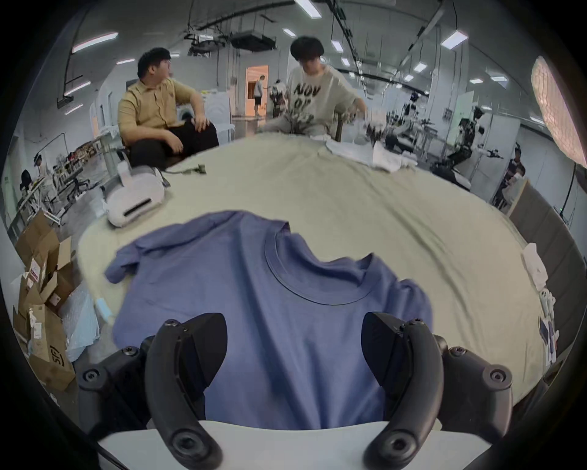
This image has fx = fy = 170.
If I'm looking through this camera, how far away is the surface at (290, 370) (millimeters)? 137 millimeters.
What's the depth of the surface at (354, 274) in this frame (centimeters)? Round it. 23 centimeters.
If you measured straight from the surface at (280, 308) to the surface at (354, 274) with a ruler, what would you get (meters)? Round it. 0.11 meters.
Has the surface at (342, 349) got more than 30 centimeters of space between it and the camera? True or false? False.
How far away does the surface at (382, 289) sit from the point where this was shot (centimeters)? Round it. 21 centimeters.
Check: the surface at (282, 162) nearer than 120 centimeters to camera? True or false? True.
